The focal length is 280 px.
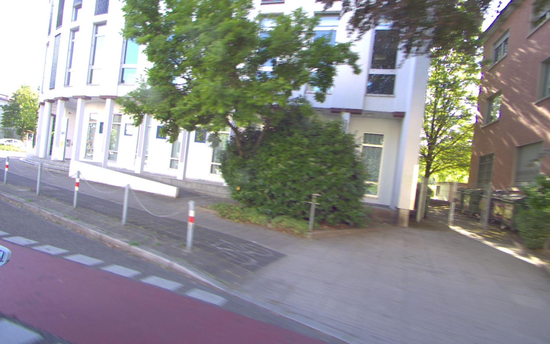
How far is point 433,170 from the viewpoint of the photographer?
20.6m

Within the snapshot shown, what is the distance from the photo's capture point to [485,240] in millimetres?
8981

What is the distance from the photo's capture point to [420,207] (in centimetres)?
1099

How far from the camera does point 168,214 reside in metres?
7.83

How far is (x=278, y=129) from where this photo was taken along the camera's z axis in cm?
775

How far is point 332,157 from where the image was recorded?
283 inches

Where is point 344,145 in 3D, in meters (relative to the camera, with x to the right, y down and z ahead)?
(1.74, -0.84, 7.22)

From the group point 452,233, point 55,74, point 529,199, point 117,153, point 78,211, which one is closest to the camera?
point 78,211

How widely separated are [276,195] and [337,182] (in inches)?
63.2

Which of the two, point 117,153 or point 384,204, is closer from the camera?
point 384,204

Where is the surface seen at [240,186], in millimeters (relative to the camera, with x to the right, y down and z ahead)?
(-1044, 183, 8222)

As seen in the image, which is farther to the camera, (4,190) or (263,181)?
(4,190)

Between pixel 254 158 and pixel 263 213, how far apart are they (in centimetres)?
157

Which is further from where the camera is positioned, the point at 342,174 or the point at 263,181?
the point at 263,181

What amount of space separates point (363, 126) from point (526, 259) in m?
7.21

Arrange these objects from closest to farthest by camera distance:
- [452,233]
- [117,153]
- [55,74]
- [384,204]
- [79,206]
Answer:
[79,206] → [452,233] → [384,204] → [117,153] → [55,74]

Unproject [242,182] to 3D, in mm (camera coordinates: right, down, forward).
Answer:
(-979, 84, 8235)

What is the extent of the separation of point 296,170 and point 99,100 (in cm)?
1448

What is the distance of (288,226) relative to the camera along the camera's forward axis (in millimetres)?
7220

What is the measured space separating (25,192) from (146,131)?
6010 millimetres

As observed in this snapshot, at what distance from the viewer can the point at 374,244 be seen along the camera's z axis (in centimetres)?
693

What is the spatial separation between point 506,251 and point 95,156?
19.6 metres

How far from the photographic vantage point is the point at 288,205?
786 centimetres
